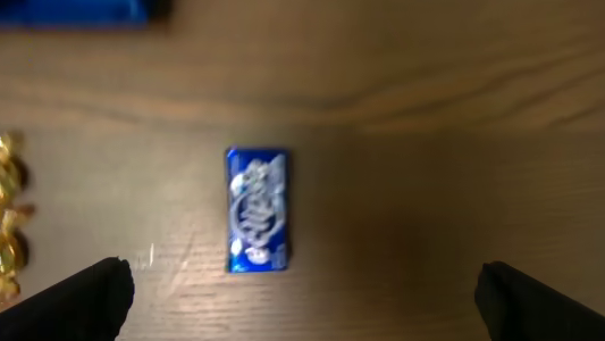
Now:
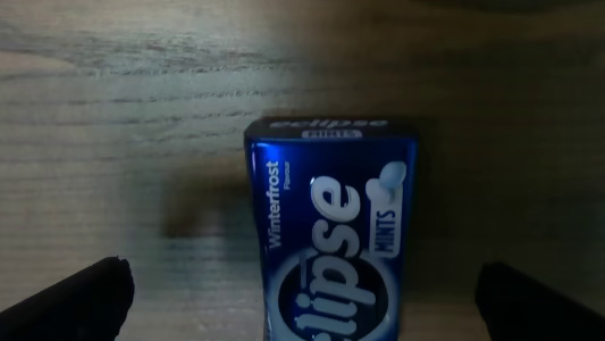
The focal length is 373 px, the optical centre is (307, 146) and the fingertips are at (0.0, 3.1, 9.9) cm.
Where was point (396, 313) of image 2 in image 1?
[285, 221]
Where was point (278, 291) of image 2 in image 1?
[234, 210]
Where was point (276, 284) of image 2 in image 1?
[234, 206]
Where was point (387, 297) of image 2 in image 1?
[279, 211]
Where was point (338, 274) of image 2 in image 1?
[258, 202]
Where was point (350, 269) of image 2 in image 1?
[262, 199]
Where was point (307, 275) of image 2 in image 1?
[245, 203]
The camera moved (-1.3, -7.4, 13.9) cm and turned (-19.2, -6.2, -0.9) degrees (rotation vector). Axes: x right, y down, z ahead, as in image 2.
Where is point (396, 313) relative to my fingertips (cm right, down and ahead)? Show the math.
In image 1: (285, 221)
Lens distortion: small
With the camera's turn undone = (285, 221) rotated by (19.2, 6.2, 0.9) degrees = (326, 95)
Shift in y = 95 − 313 = -218 px
Pixels from centre = 95 − 146 = -51 px
Depth = (focal length × move down − pixels from centre × move ahead) ÷ shift = (373 × (-7.4) − (-51) × 13.9) ÷ (-218) = (-2760.2 − (-708.9)) ÷ (-218) = -2051.3 ÷ (-218) = 9.4 cm
Right of the camera = (x − centre x) × depth ÷ focal length = (396 − 307) × 9.4 ÷ 373 = 2.2 cm
Down from the camera = (y − centre y) × depth ÷ focal length = (313 − 146) × 9.4 ÷ 373 = 4.2 cm
From the fingertips = (right, down, depth) − fingertips = (2.2, 4.2, 9.4) − (0.0, 3.1, 9.9) = (2.2, 1.1, -0.5) cm
Between the fingers? maybe
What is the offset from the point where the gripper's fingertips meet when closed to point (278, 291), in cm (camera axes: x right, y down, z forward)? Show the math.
In image 1: (234, 210)
Lens distortion: small
With the camera's turn undone = (234, 210) rotated by (19.2, 6.2, 0.9) degrees = (276, 83)
Shift in y = 83 − 291 = -208 px
Pixels from centre = 83 − 146 = -63 px
Depth = (focal length × move down − pixels from centre × move ahead) ÷ shift = (373 × (-7.4) − (-63) × 13.9) ÷ (-208) = (-2760.2 − (-875.7)) ÷ (-208) = -1884.5 ÷ (-208) = 9.1 cm
Right of the camera = (x − centre x) × depth ÷ focal length = (278 − 307) × 9.1 ÷ 373 = -0.7 cm
Down from the camera = (y − centre y) × depth ÷ focal length = (291 − 146) × 9.1 ÷ 373 = 3.5 cm
From the fingertips = (right, down, depth) − fingertips = (-0.7, 3.5, 9.1) − (0.0, 3.1, 9.9) = (-0.7, 0.4, -0.8) cm
Between the fingers? yes
